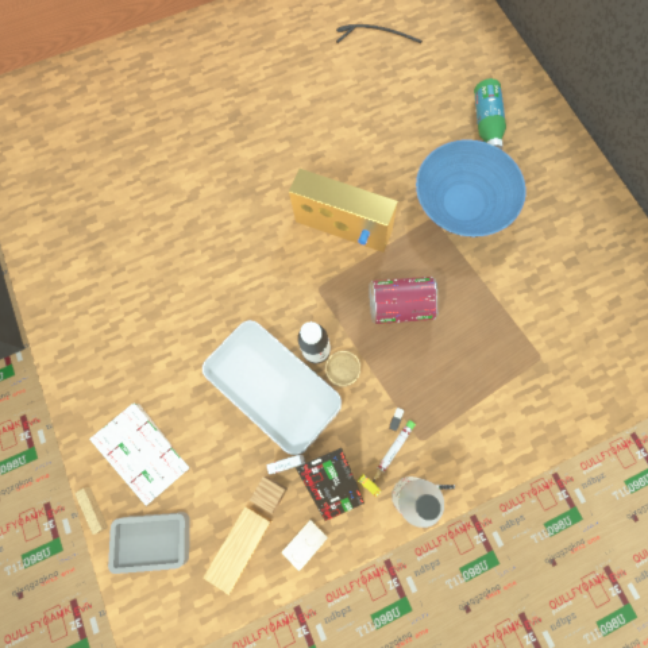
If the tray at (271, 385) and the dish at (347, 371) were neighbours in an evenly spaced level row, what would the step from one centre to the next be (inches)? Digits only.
4.7
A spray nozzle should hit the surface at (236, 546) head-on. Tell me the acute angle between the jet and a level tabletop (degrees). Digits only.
90
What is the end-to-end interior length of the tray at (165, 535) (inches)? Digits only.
3.8
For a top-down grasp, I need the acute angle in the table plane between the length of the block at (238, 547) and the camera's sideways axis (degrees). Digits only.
59
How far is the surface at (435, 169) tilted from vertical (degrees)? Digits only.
45
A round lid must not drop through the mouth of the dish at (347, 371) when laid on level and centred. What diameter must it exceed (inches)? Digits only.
2.2
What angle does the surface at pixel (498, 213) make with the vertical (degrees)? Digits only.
49
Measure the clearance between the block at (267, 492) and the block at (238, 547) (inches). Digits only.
0.5
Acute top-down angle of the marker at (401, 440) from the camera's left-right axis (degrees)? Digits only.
54
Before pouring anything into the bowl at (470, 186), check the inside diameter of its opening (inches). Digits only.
7.4
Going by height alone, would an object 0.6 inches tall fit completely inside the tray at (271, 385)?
Yes
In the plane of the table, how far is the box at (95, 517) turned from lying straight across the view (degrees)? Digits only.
59
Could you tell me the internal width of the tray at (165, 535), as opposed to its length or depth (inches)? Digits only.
2.4
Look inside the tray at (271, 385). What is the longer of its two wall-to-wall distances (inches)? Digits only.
8.5
